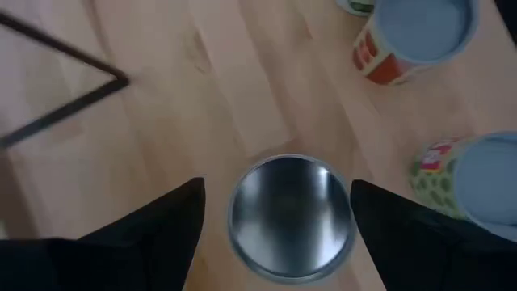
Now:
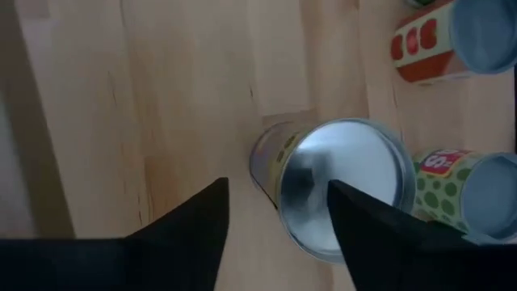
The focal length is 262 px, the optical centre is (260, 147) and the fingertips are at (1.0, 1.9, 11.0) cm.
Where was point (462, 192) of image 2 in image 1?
[454, 185]
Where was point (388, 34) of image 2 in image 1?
[347, 48]
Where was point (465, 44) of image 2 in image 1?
[403, 42]
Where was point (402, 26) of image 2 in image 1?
[356, 38]
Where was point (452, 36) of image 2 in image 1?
[385, 42]
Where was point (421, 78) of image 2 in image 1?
[388, 79]
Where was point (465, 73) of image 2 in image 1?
[422, 67]
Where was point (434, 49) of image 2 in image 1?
[379, 55]
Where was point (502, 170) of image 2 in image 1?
[499, 150]
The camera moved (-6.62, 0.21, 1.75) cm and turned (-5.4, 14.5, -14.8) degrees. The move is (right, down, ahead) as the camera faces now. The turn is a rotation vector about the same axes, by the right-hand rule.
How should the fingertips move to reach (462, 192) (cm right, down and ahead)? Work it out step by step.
Match in image 1: (454, 185)
Lens distortion: small
Without the rotation = (454, 185) rotated by (5.4, -14.5, 14.8) degrees = (354, 191)
Parallax in x = 354 - 462 = -108 px
Pixels from centre = 354 - 260 = 94 px
Depth = (focal length · move right - pixels from centre · move ahead) / parallax = (262 · (-6.62) - 94 · 1.75) / (-108) = (-1734.44 - 164.5) / (-108) = -1898.94 / (-108) = 17.6 cm
Right of the camera ≈ 13.8 cm
Down from the camera ≈ 3.0 cm
From the fingertips = (right, down, depth) - fingertips = (13.8, 3.0, 17.6) - (1.0, 1.9, 11.0) = (12.8, 1.1, 6.6) cm
Would closing now pinch that exact spot? no
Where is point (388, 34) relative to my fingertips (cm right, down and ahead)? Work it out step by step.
Match in image 1: (347, 48)
Lens distortion: small
Without the rotation = (347, 48) rotated by (5.4, -14.5, 14.8) degrees = (305, 43)
Parallax in x = 305 - 388 = -83 px
Pixels from centre = 305 - 260 = 45 px
Depth = (focal length · move right - pixels from centre · move ahead) / parallax = (262 · (-6.62) - 45 · 1.75) / (-83) = (-1734.44 - 78.75) / (-83) = -1813.19 / (-83) = 21.8 cm
Right of the camera ≈ 10.8 cm
Down from the camera ≈ -9.5 cm
From the fingertips = (right, down, depth) - fingertips = (10.8, -9.5, 21.8) - (1.0, 1.9, 11.0) = (9.8, -11.4, 10.8) cm
Would closing now pinch that exact spot? no
